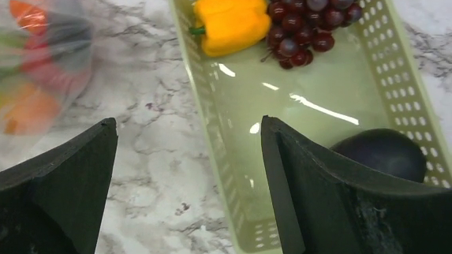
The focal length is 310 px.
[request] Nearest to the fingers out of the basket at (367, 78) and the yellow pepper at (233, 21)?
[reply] Pretty sure it's the yellow pepper.
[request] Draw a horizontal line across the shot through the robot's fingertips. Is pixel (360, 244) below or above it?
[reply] Pixel (360, 244) appears below the robot's fingertips in the shot.
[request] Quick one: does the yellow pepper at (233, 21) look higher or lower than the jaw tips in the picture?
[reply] The yellow pepper at (233, 21) is higher in the picture.
